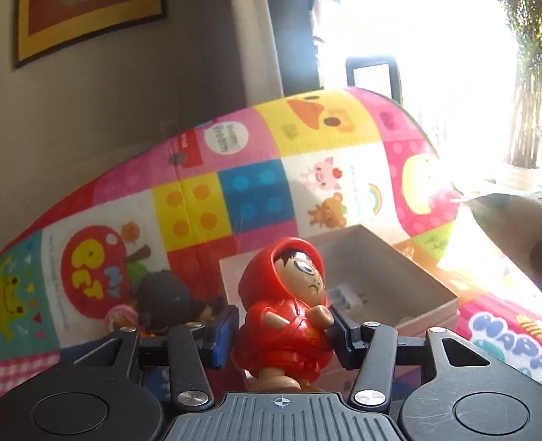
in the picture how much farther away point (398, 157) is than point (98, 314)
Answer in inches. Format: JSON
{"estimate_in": 6.6}
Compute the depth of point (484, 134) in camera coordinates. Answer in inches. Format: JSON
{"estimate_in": 60.7}
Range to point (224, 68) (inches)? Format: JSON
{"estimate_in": 29.0}
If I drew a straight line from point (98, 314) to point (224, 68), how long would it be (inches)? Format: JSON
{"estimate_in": 26.5}
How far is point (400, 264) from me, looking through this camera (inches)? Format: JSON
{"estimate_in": 12.2}
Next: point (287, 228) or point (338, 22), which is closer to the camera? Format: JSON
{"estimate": "point (287, 228)"}
